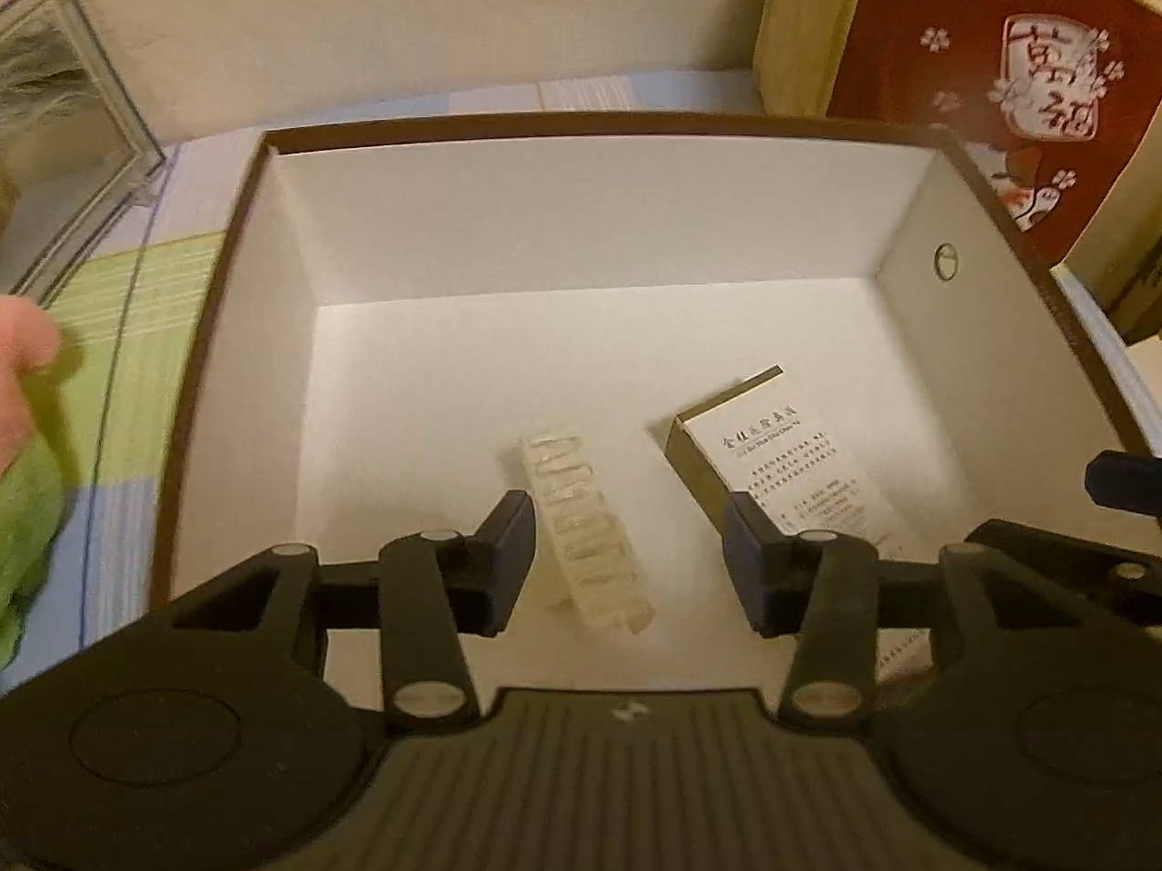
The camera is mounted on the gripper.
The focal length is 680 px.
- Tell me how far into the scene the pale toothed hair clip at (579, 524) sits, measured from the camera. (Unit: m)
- Approx. 0.246 m.
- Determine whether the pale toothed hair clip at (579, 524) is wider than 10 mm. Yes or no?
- Yes.
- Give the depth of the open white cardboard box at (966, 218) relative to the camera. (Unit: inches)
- Approx. 12.4 in.
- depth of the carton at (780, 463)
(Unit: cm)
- Approx. 28.0 cm.
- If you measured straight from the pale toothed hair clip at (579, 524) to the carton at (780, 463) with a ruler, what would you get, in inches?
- Approx. 3.6 in.
